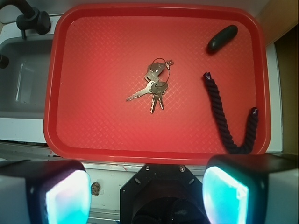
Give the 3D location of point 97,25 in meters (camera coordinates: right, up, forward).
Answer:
(-0.090, 0.181, 0.306)

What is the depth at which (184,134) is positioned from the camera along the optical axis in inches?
11.16

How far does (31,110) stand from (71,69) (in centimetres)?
11.6

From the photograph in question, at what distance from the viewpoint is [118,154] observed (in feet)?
0.901

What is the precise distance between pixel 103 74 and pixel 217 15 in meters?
0.263

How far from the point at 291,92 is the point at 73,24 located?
0.455 meters

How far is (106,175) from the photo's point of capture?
281 mm

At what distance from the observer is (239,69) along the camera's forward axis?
0.294 meters

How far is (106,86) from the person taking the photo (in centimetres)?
29.3

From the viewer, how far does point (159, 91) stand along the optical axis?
289 mm

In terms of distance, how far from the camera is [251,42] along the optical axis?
11.78 inches

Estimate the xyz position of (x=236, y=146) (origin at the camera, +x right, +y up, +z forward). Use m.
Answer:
(0.175, -0.059, 0.275)

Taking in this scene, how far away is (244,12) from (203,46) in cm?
11.8

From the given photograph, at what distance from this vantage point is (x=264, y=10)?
0.277 m

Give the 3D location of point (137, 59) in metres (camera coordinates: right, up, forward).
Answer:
(-0.009, 0.106, 0.297)

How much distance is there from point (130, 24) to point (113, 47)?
2.30 inches

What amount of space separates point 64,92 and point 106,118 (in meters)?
0.097

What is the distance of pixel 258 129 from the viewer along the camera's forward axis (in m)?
0.278
